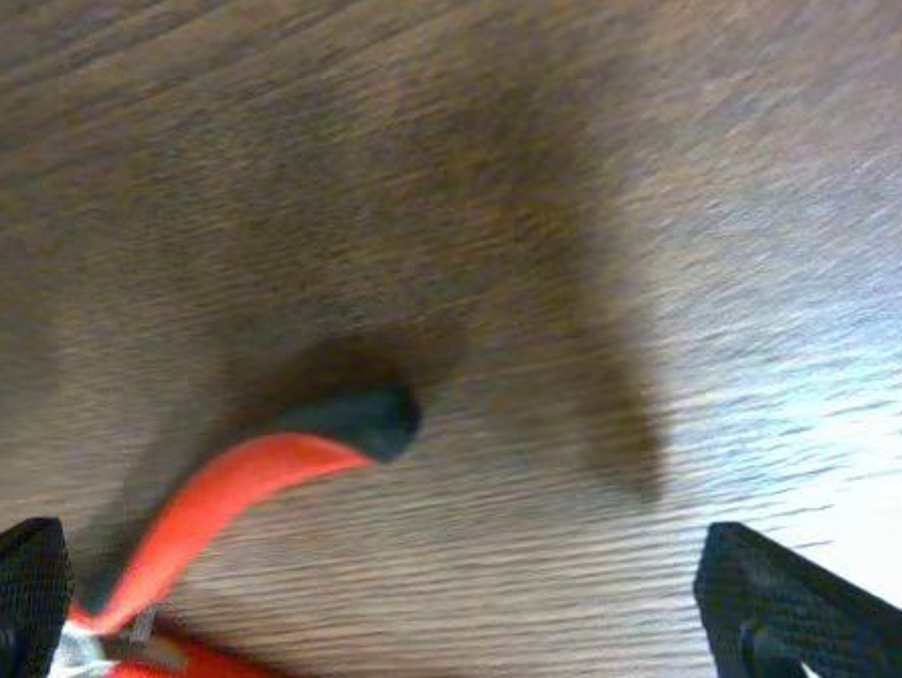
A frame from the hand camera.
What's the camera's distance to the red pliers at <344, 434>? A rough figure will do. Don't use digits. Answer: Four inches
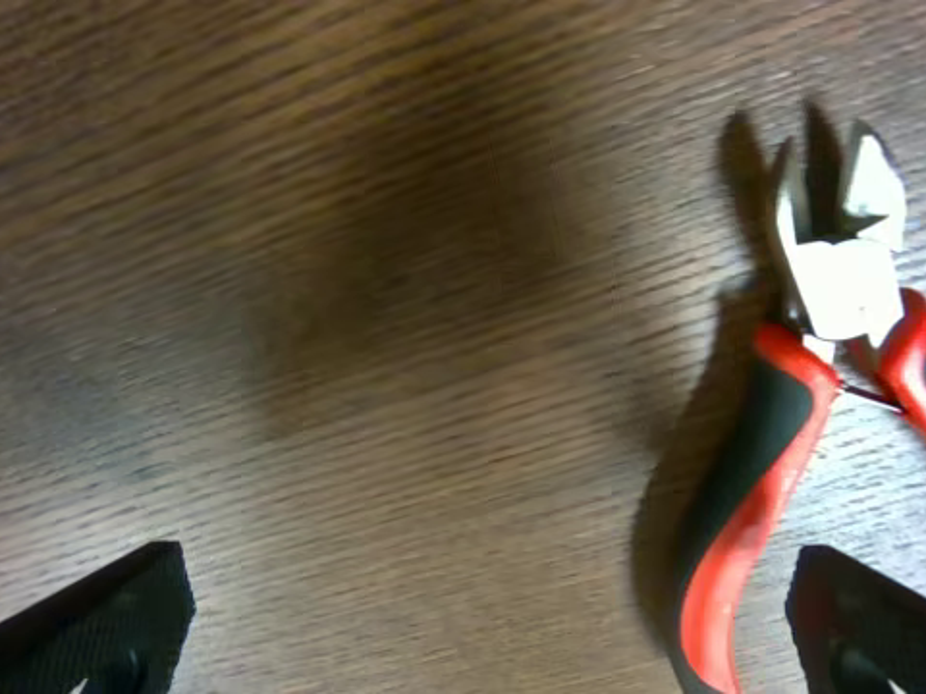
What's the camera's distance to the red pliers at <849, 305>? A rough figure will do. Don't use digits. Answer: Three inches
